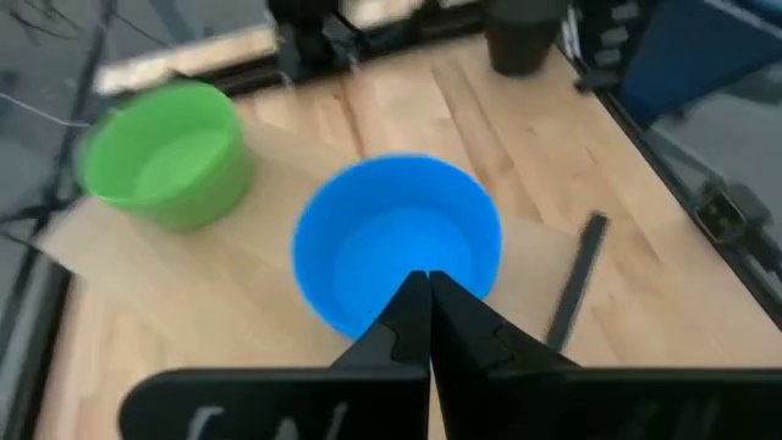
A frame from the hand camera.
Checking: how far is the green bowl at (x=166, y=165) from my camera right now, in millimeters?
About 331 millimeters
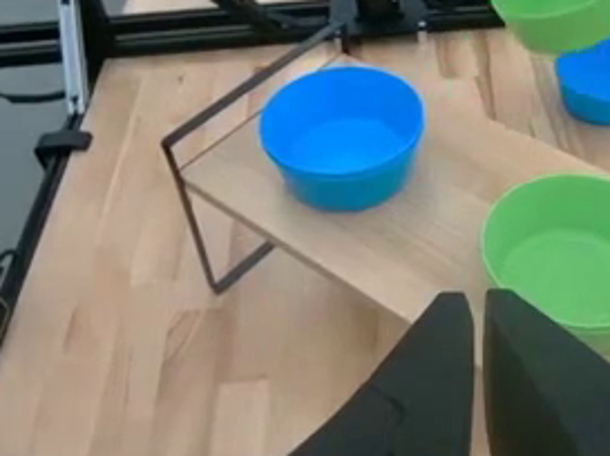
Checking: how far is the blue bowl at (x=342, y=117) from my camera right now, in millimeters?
About 584 millimeters
